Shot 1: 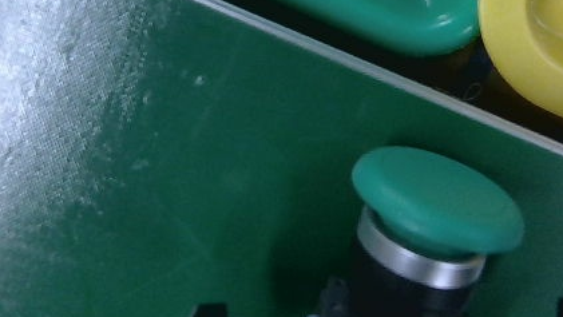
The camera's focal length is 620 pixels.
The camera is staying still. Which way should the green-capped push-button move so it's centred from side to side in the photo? Left.
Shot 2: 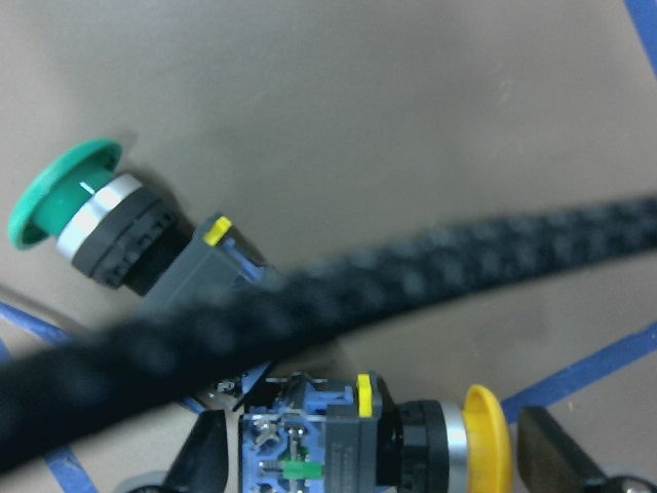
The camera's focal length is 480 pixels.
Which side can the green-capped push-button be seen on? Left.
